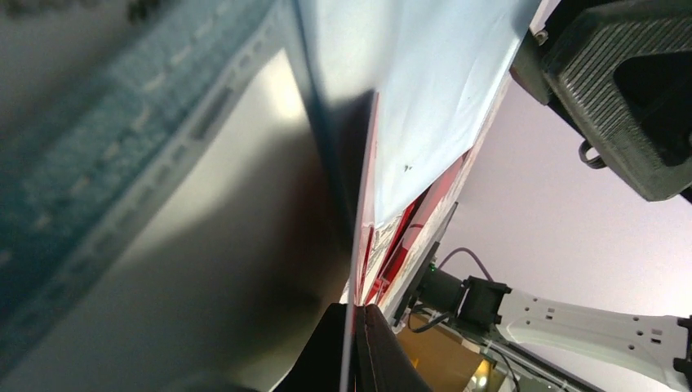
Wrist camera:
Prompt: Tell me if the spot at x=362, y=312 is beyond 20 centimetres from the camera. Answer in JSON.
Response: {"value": false}

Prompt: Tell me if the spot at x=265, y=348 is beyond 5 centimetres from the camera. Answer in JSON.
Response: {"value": true}

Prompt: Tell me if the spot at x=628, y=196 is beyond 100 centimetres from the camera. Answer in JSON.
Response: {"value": false}

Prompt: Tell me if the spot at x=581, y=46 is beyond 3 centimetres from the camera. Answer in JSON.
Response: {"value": true}

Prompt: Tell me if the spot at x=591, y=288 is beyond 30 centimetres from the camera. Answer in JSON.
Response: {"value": true}

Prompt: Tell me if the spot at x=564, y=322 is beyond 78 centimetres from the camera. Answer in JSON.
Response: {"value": false}

